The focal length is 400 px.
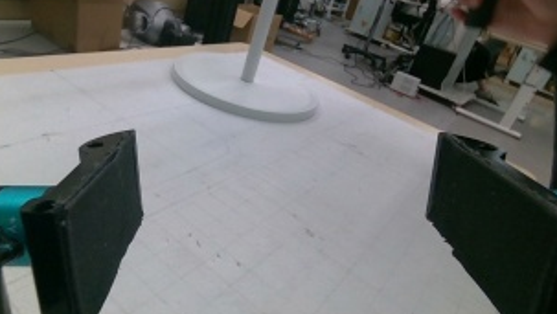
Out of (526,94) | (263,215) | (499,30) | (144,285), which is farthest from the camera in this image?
(526,94)

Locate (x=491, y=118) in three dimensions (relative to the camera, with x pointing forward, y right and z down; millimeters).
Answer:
(3488, 1785, -331)

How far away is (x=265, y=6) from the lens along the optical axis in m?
0.508

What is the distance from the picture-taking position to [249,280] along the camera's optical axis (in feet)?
0.847

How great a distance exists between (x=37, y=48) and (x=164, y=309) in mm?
2347

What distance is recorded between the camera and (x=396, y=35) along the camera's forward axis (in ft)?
13.527

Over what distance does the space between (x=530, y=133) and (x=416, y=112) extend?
3.863 ft

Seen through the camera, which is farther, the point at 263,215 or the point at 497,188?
the point at 263,215

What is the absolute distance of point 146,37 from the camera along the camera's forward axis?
8.070 ft

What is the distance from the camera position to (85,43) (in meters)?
2.097

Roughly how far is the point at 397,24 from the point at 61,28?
10.481 feet

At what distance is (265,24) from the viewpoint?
1.705 ft

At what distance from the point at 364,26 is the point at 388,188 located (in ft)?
13.269

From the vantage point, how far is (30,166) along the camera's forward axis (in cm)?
28.4

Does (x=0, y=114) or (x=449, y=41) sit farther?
(x=449, y=41)

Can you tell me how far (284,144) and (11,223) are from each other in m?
0.375

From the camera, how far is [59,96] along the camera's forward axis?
38.7cm

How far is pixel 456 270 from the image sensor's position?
1.102ft

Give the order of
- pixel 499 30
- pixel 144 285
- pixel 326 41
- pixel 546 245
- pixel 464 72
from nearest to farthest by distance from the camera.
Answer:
pixel 546 245 → pixel 144 285 → pixel 499 30 → pixel 464 72 → pixel 326 41

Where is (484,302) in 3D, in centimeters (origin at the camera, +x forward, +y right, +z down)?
(31.2, 15.1, 10.7)

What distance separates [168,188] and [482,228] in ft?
0.856

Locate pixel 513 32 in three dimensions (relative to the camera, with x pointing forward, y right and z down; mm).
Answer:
(419, 239, -128)

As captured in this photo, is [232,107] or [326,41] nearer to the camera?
[232,107]
